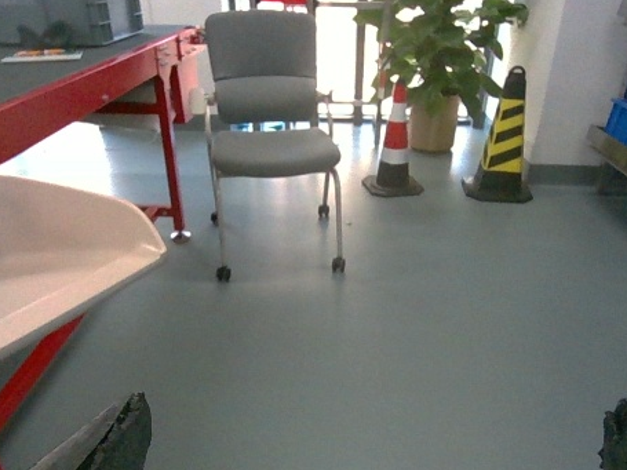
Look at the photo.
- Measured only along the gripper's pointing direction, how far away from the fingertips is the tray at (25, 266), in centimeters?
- 20.3 cm
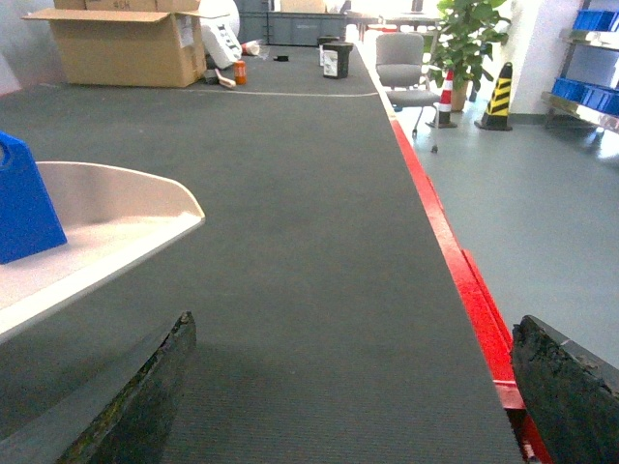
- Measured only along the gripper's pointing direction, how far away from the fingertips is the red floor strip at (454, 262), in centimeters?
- 35.8 cm
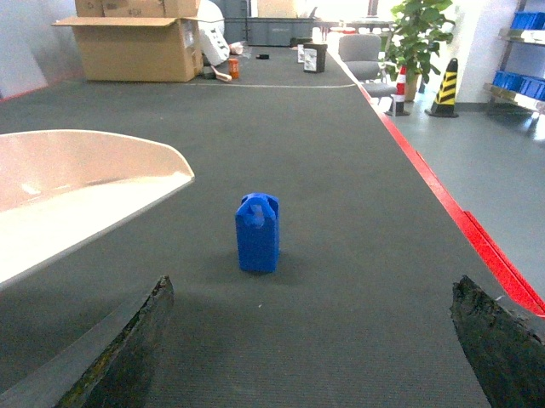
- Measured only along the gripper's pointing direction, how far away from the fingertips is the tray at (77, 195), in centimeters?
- 22.6 cm
